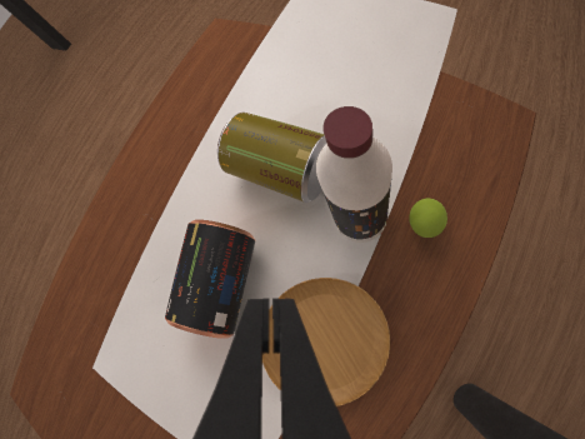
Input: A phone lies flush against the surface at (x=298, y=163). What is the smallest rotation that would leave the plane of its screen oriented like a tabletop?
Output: 21°
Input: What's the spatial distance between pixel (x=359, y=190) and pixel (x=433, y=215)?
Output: 122 millimetres
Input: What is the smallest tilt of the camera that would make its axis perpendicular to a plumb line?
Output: 69°
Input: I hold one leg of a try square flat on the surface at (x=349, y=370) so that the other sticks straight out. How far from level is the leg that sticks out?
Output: 90°
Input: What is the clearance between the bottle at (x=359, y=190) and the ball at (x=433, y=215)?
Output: 23 millimetres
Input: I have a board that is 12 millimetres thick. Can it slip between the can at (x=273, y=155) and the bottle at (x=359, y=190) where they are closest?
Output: Yes
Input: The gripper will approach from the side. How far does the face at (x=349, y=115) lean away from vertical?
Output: 90°
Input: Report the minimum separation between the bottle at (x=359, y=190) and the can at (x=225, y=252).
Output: 83 millimetres
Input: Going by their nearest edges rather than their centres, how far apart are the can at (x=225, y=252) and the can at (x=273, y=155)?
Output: 52 millimetres
